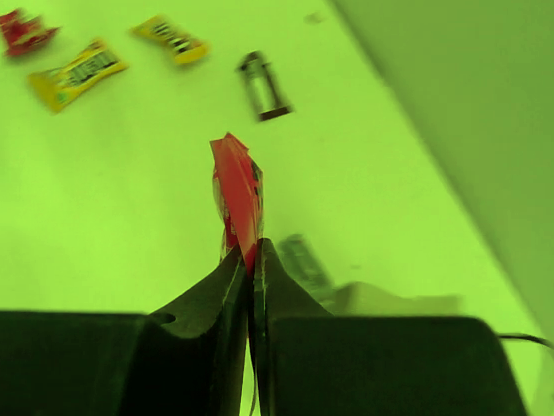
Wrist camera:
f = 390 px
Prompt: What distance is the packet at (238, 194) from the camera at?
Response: 15.2 cm

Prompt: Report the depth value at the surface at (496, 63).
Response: 50.6 cm

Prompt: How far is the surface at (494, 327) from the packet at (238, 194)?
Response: 55.8 cm

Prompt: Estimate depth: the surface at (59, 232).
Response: 49.0 cm

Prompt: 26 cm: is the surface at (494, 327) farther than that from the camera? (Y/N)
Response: Y

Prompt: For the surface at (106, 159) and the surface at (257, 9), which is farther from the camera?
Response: The surface at (257, 9)

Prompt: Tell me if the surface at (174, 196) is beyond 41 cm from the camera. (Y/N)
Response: Y

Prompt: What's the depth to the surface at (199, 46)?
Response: 60.7 cm

